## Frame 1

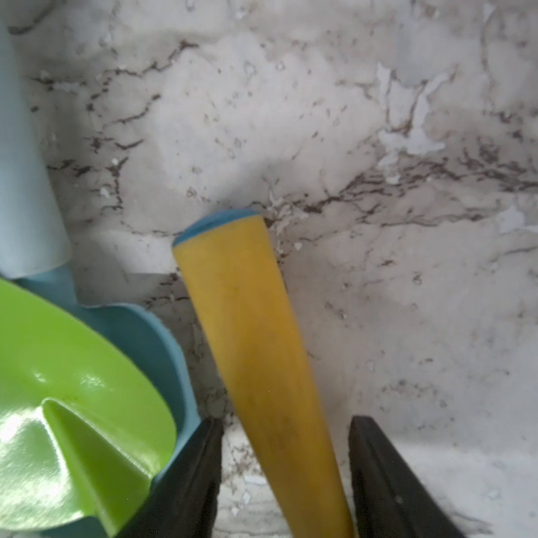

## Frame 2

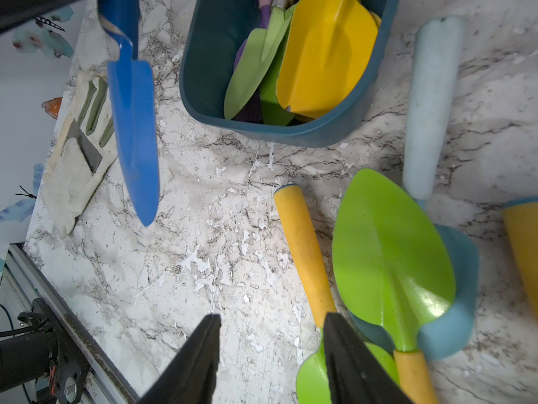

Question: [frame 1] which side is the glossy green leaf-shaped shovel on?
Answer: Left.

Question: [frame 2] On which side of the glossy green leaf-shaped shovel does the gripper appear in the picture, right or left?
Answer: Left.

